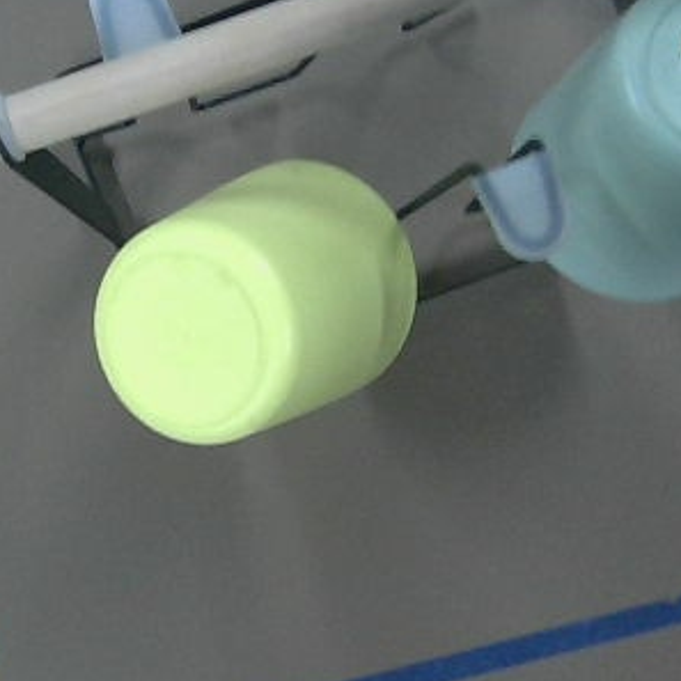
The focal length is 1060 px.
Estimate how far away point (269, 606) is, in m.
0.42
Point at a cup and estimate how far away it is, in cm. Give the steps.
Pixel: (257, 303)
Edge pixels: (202, 198), (309, 412)
Apparent size = √((309 − 202)² + (412 − 198)²) = 239 px
Actual size ≈ 6.2 cm
Depth = focal length × actual size ÷ apparent size = 1060 × 6.2 ÷ 239 = 27.5 cm
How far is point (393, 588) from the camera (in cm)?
41.3
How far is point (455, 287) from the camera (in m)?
0.42
